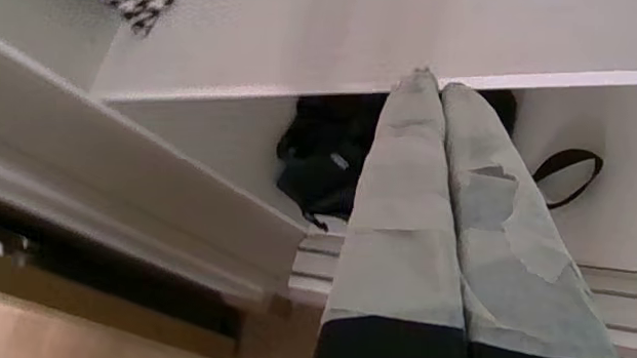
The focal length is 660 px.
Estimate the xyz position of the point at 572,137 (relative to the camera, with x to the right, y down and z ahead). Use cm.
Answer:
(36.8, -5.9, 92.1)

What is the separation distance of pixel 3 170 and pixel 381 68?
0.49 m

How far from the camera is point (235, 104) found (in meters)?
0.98

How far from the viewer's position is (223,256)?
104.3 cm

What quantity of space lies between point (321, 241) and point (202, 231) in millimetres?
218

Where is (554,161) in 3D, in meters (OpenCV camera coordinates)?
(0.333, -0.025, 0.903)

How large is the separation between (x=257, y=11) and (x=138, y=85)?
0.567 ft

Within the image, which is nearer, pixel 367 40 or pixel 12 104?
pixel 367 40

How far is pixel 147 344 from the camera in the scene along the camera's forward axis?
1.09m

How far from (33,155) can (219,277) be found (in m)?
0.40

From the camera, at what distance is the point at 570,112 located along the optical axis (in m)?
0.94

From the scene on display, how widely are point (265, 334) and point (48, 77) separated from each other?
0.61 metres

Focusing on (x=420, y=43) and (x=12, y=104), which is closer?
(x=420, y=43)

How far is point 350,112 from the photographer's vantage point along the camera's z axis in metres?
1.06

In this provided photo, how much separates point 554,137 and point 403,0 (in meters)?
0.47

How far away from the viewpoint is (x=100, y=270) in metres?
1.06

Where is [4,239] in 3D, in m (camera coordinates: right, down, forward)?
(-0.425, 0.081, 0.939)

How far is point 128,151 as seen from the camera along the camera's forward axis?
0.89 m

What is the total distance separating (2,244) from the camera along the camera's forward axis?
925 mm

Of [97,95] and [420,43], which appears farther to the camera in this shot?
[97,95]

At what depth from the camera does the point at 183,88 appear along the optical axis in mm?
708
